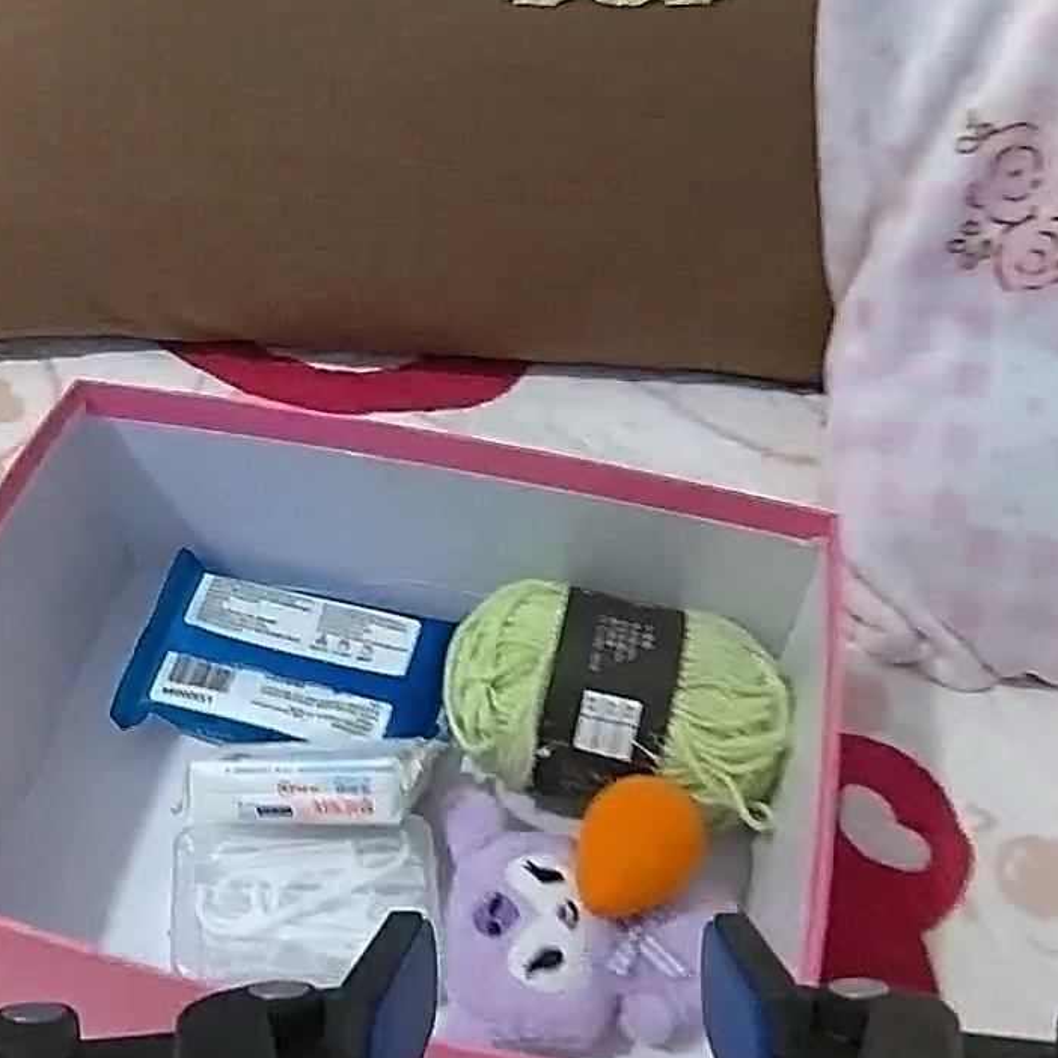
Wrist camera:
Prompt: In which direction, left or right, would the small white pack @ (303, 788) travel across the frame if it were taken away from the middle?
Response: left

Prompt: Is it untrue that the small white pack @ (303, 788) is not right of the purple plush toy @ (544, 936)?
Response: no

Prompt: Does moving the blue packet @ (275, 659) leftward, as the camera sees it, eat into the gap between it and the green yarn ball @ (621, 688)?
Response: no

